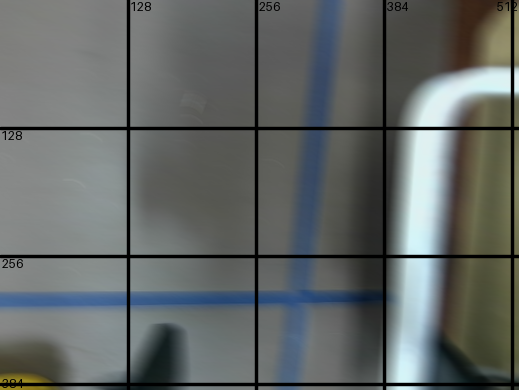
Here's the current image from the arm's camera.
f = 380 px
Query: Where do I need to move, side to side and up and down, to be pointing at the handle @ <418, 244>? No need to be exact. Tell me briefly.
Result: 44 mm right and 43 mm up, then it's aligned.
